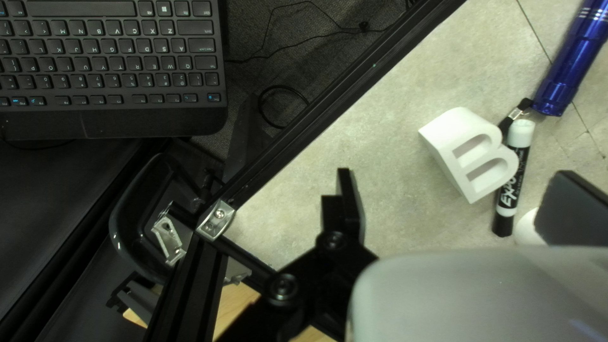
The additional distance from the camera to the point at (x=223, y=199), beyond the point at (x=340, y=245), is 8.1 in.
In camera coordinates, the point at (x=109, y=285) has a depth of 22.7 in.
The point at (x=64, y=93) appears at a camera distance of 16.3 in.
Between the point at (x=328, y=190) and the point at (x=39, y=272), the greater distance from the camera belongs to the point at (x=39, y=272).
